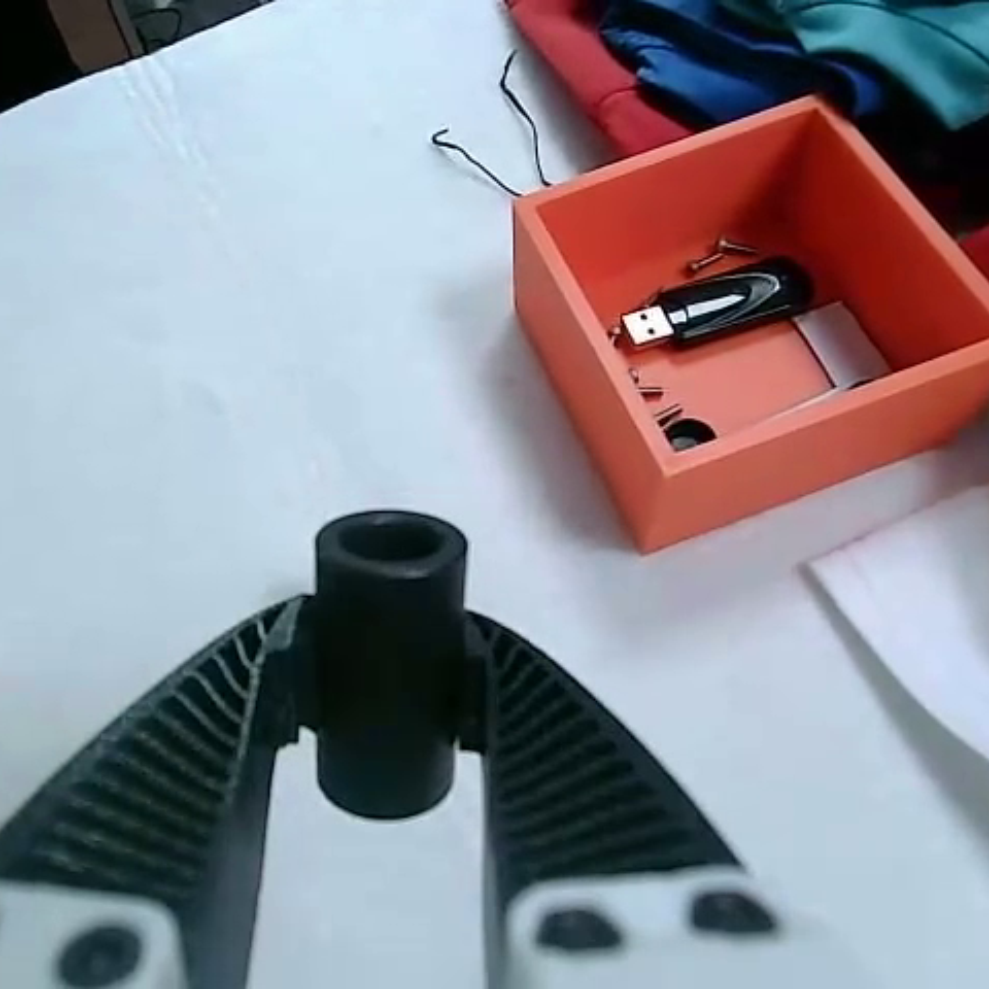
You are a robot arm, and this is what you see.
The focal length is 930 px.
- object width the USB stick near <709, 312> (cm): 1.9
- the USB stick near <709, 312> observed depth (cm): 29.1
- real length of the USB stick near <709, 312> (cm): 6.0
- line length the USB stick near <709, 312> to the orange bin near <769, 464> (cm): 6.8
